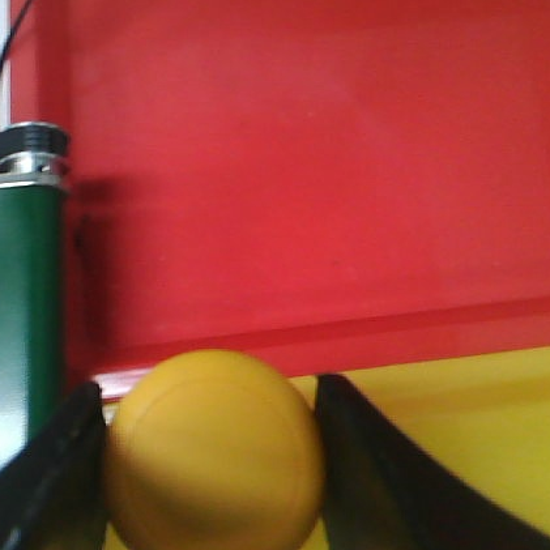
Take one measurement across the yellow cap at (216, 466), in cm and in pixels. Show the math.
True span ≈ 2.8 cm
Edge pixels: (105, 466), (323, 466)
Apparent span = 323 − 105 = 218 px
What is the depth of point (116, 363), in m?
0.275
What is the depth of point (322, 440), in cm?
10.3
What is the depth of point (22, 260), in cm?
23.8
